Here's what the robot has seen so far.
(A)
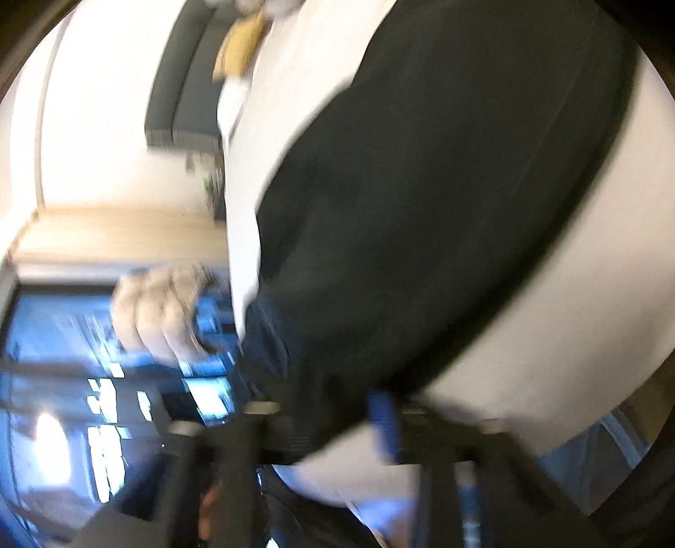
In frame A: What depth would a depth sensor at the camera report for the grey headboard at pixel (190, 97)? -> The grey headboard at pixel (190, 97) sits about 114.9 centimetres away.
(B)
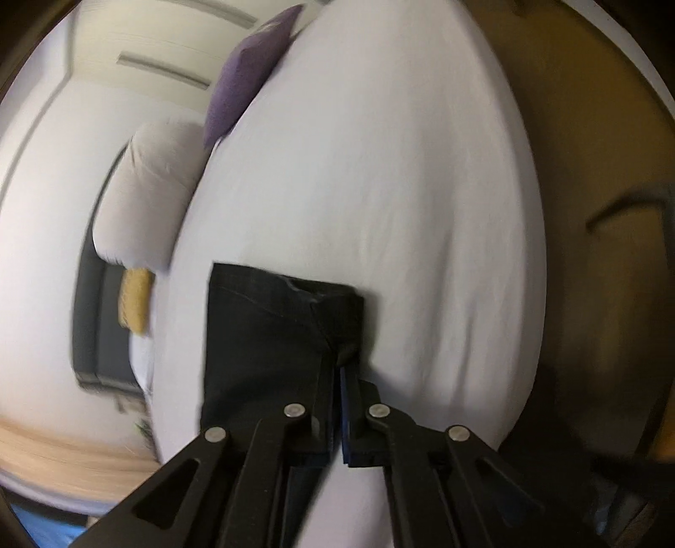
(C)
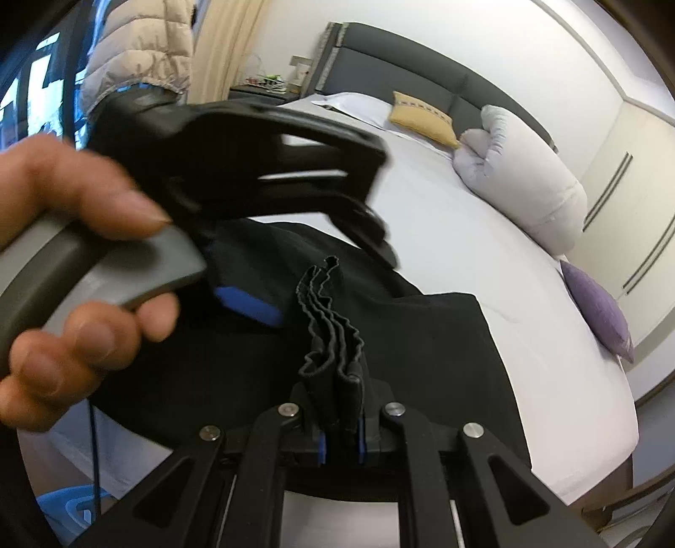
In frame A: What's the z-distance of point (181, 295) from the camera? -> Somewhere near 113.5 centimetres.
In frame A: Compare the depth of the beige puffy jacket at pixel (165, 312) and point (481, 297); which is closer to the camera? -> The closer one is point (481, 297).
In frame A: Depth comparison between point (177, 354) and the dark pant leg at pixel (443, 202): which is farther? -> My answer is point (177, 354).
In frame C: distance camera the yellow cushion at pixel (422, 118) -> Somewhere near 111.4 centimetres.
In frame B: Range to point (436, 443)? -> It's about 6.4 centimetres away.
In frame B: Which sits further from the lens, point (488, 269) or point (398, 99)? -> Point (398, 99), it's more distant.
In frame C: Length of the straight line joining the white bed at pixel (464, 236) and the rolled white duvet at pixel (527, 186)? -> Around 49.4 centimetres.
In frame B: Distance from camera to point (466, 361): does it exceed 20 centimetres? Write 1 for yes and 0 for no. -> 0
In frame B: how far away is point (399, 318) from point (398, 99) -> roughly 13.2 centimetres
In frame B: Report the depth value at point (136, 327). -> 109.7 centimetres, roughly.
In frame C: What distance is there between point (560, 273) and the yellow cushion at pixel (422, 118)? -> Roughly 102.9 centimetres.
